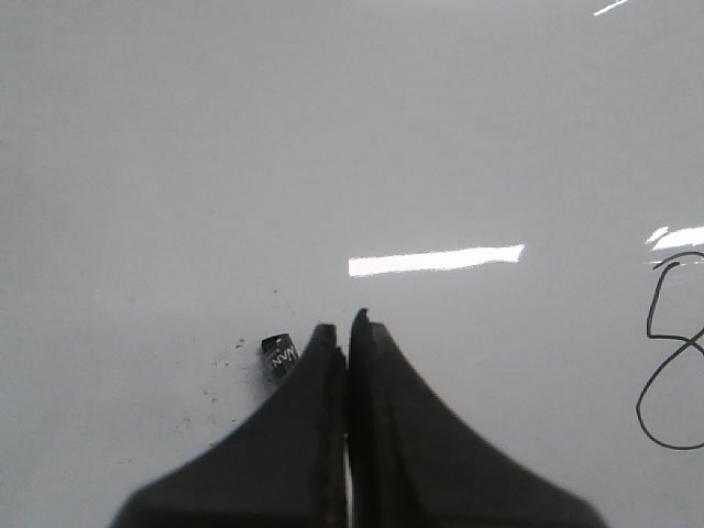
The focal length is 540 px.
- Please tell me the depth of the spot at pixel (273,160) as seen from the camera. I need it in centimetres.
- The spot at pixel (273,160) sits about 37.4 centimetres away.
- The spot at pixel (356,408) is how far from the camera, in centimetres?
- About 10.5 centimetres from the camera.
- depth of the spot at pixel (586,178)
I need it in centimetres.
- I'd say 39.1 centimetres.
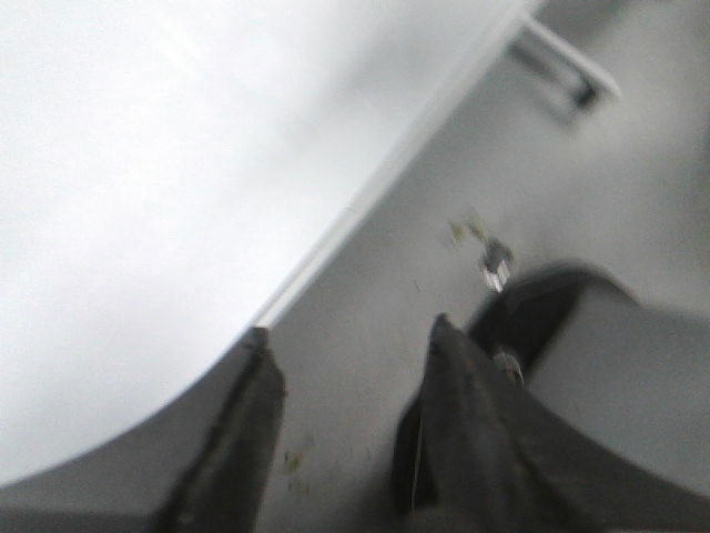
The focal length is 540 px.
- Please tell me the depth of the spot at pixel (584,331) as seen from the camera. I need it in centimetres.
- The spot at pixel (584,331) sits about 85.5 centimetres away.
- The spot at pixel (345,384) is how far from the camera, in centimetres?
- About 108.3 centimetres from the camera.
- depth of the spot at pixel (59,173)
I need it in centimetres.
- I'd say 24.9 centimetres.
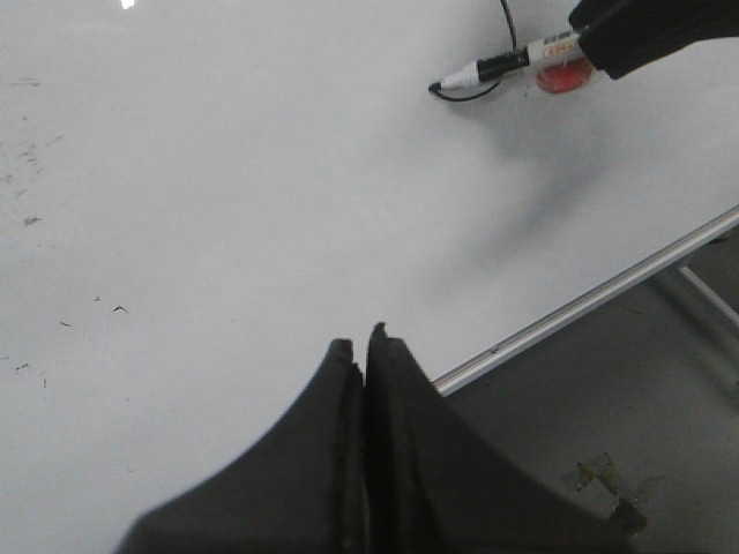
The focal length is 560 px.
- Please tell me the depth of the spot at pixel (500,244) as seen from the camera. I need it in centimetres.
- The spot at pixel (500,244) sits about 39.2 centimetres away.
- The spot at pixel (109,267) is how far from the camera, in centimetres?
- About 29.2 centimetres from the camera.
- depth of the spot at pixel (427,57)
I need it in centimetres.
- I'd say 32.9 centimetres.
